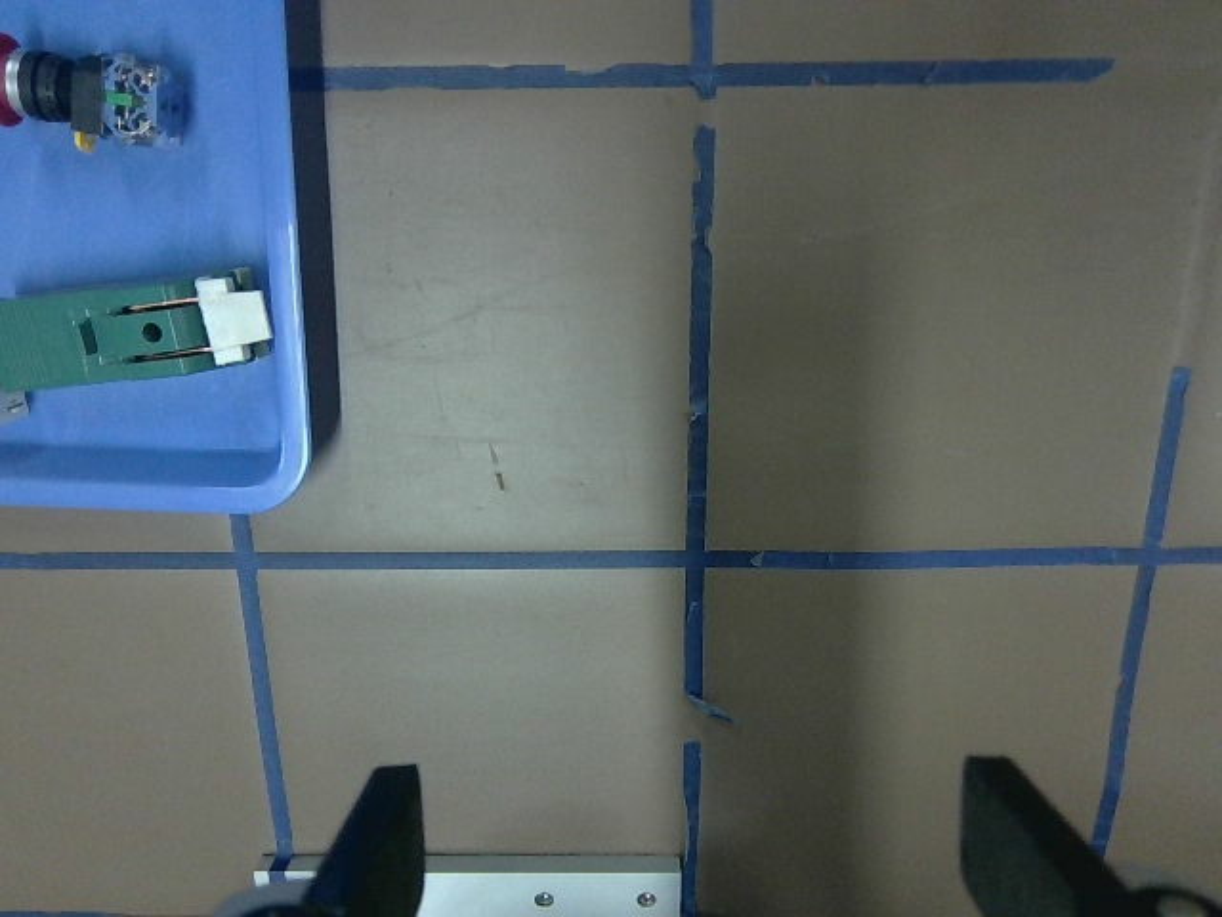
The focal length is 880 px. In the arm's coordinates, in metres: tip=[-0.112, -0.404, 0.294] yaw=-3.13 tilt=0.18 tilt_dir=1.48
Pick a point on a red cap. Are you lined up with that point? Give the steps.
Red cap: at (10, 115)
Spot straight below the gripper: (650, 409)
Error right in the picture: about -0.285 m
Error up in the picture: about 0.142 m
Picture right, in the arm's axes = (cos(yaw), sin(yaw)) = (cos(-3.13), sin(-3.13)) = (-1.000, -0.012)
Picture up, in the arm's axes = (-sin(yaw), cos(yaw)) = (0.012, -1.000)
Move = error right * picture right + error up * picture up = -0.285 * (-1.000, -0.012) + 0.142 * (0.012, -1.000) = (0.287, -0.139) m
New position = tip + move = (-0.112, -0.404) + (0.287, -0.139) = (0.175, -0.543) m
Length of the move = sqrt(0.287^2 + (-0.139)^2) = 0.319 m
Lined up (within 0.02 m)? 0.319 >= 0.02, so no
